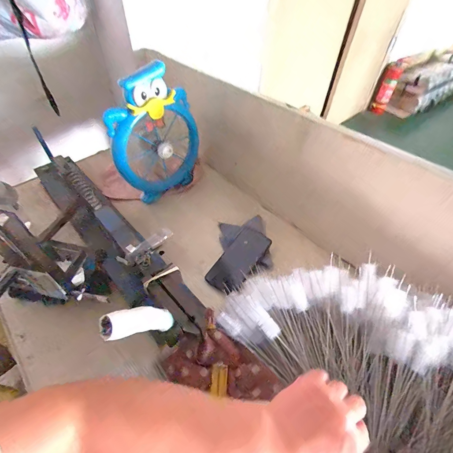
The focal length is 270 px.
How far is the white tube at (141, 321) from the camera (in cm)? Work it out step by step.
Edges: (100, 328), (172, 315)
Physical span ≈ 8.1 cm
Span in pixels = √((172 - 100)² + (328 - 315)²) = 73 px
Depth = focal length × physical span / span in pixels = 270 × 8.1 / 73 = 30.0 cm
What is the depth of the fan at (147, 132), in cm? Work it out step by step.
Edges: (126, 75), (183, 186)
Physical span ≈ 30.7 cm
Span in pixels = √((183 - 126)² + (186 - 75)²) = 125 px
Depth = focal length × physical span / span in pixels = 270 × 30.7 / 125 = 66.3 cm
